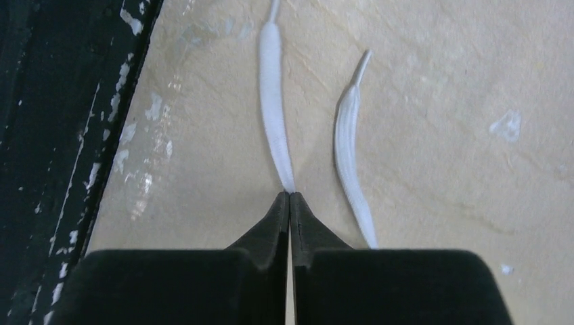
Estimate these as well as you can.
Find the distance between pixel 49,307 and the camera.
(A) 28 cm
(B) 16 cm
(B) 16 cm

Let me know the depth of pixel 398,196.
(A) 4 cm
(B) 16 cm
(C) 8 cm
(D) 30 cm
(B) 16 cm

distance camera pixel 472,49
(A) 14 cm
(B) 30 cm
(A) 14 cm

